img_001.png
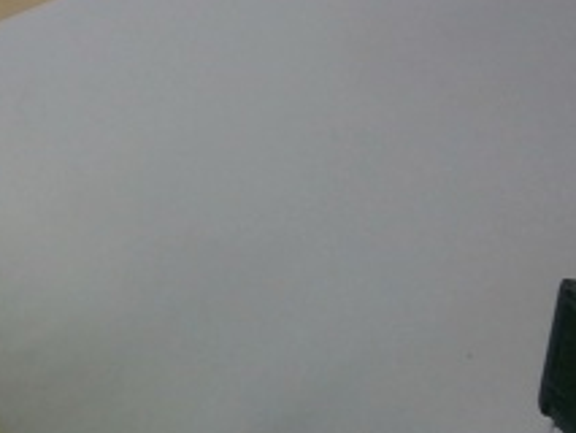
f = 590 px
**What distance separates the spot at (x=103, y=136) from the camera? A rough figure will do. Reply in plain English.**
Somewhere near 30 cm.

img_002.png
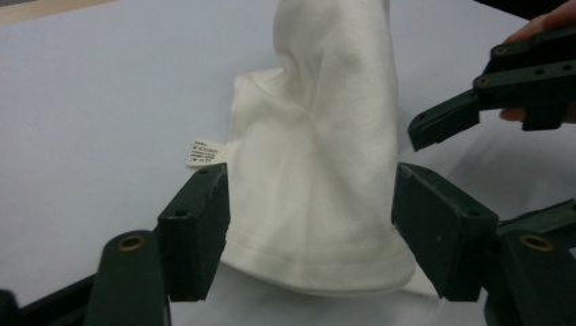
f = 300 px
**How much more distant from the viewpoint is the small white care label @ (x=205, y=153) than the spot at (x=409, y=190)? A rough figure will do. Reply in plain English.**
Depth difference is 11 cm.

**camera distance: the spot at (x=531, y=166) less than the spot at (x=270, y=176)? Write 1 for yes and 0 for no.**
0

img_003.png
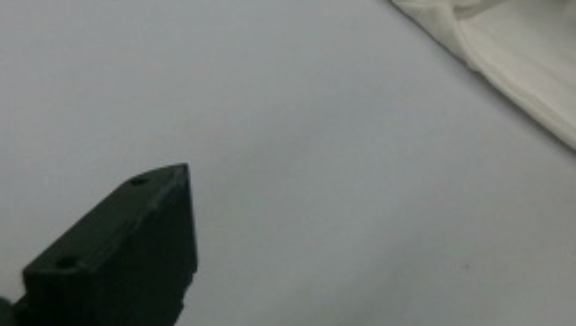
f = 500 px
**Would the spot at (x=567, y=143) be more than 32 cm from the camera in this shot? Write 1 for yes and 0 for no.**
0

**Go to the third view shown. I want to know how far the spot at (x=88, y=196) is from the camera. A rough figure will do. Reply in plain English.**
About 19 cm from the camera.

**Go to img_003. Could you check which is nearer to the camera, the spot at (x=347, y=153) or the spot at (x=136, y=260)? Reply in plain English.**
The nearer one is the spot at (x=136, y=260).

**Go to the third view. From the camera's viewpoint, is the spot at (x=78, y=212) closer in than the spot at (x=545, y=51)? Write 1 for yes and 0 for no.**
1

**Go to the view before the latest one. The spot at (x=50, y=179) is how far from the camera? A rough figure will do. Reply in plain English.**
Looks like 17 cm.

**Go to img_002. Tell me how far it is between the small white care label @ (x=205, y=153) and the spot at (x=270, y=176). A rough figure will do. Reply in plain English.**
5 cm

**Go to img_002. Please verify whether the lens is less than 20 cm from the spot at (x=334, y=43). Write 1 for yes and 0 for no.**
1

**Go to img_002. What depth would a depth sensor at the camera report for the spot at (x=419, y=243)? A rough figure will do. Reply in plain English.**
Roughly 8 cm.

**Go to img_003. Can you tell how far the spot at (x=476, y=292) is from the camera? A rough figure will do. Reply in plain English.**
The depth is 16 cm.

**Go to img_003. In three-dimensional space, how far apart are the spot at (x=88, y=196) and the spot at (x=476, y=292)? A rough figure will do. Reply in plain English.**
Estimated: 14 cm.

